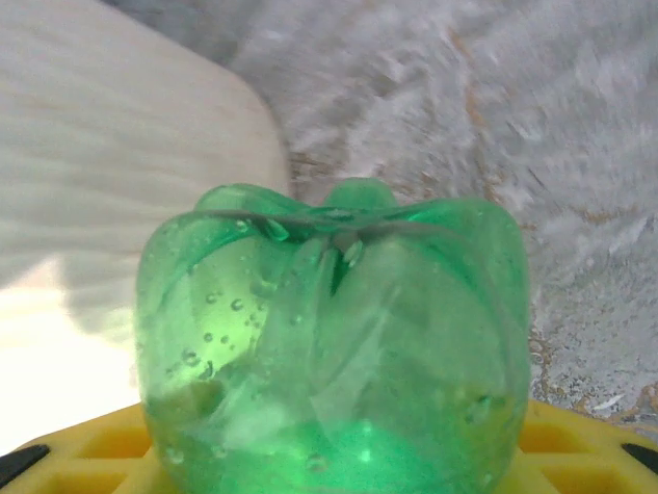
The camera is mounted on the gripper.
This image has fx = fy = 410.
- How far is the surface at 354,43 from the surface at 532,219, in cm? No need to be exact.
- 12 cm.
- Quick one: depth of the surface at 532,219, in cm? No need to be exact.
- 15 cm.
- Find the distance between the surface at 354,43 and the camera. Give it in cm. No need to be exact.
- 21 cm.
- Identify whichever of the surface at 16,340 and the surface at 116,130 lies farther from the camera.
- The surface at 116,130.
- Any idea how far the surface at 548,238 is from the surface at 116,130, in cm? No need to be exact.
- 16 cm.
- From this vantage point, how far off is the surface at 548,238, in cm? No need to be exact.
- 15 cm.
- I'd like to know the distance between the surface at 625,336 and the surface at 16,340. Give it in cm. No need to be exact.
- 20 cm.
